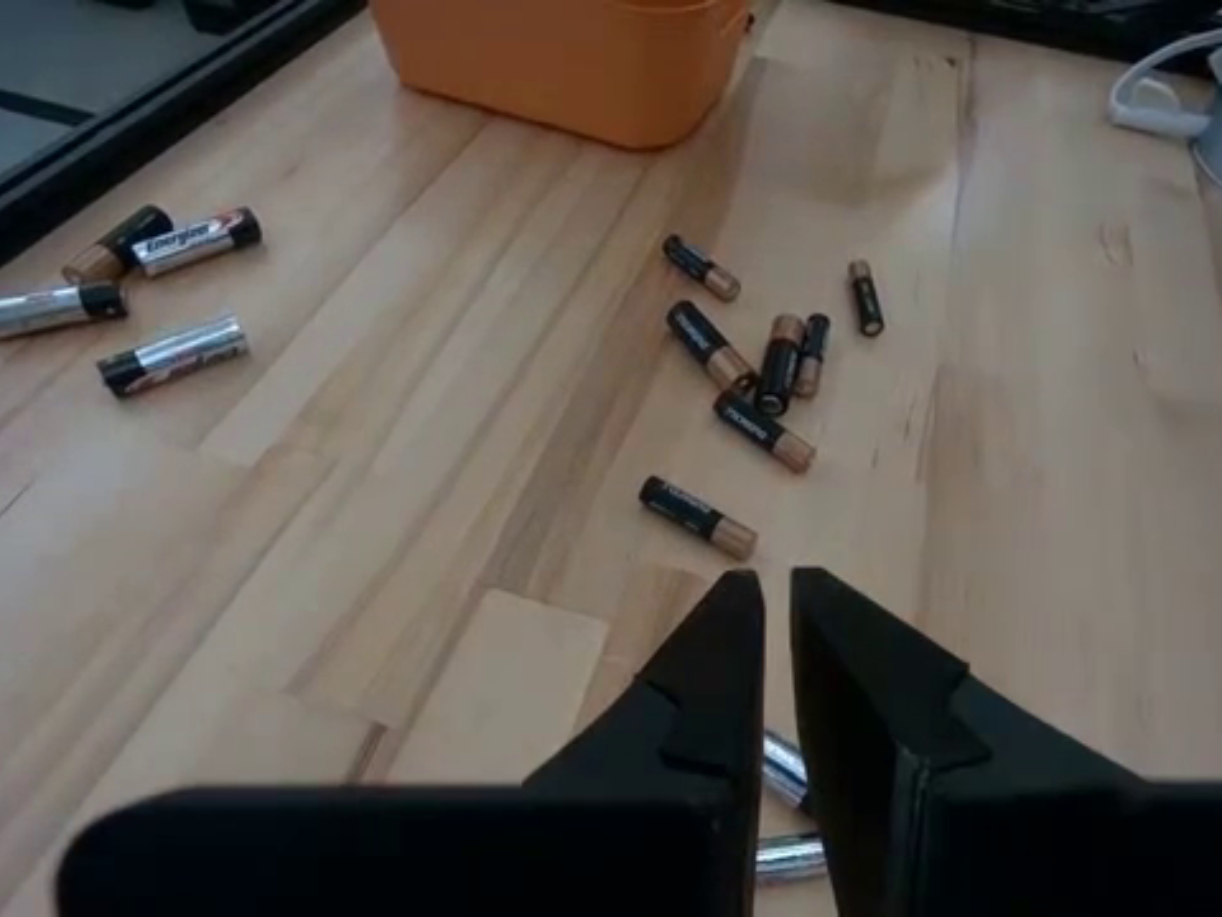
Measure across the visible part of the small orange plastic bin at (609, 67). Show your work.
Real span ≈ 18.1 cm
Opposite edges: (398, 73), (729, 73)
Span in the image = 729 − 398 = 331 px
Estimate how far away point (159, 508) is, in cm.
27.3
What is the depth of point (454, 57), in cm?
42.9
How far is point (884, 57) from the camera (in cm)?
54.5
